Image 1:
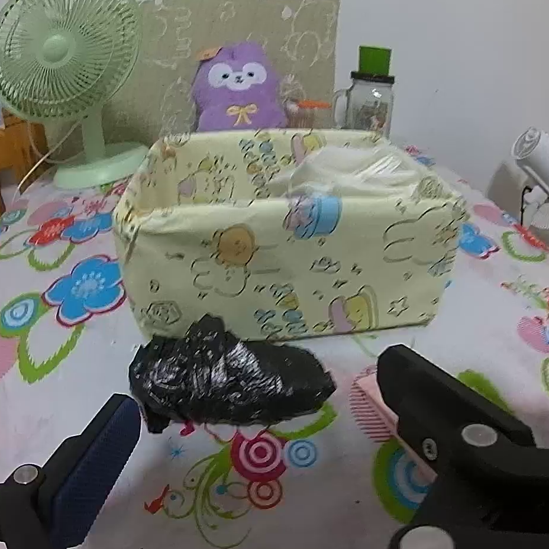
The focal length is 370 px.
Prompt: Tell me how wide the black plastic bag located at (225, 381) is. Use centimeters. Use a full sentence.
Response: The physical width of the black plastic bag located at (225, 381) comes out to 4.9 centimeters.

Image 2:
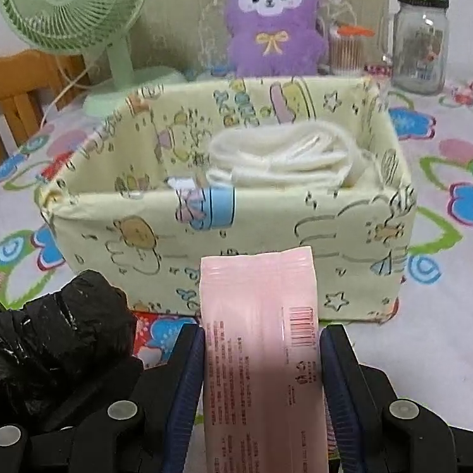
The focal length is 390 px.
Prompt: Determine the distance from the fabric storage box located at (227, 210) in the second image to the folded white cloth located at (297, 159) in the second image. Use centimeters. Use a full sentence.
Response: The straight-line distance between the fabric storage box located at (227, 210) in the second image and the folded white cloth located at (297, 159) in the second image is 3.8 centimeters.

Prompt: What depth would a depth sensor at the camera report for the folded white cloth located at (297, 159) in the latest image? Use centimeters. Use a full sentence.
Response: The folded white cloth located at (297, 159) in the latest image is at a depth of 17.2 centimeters.

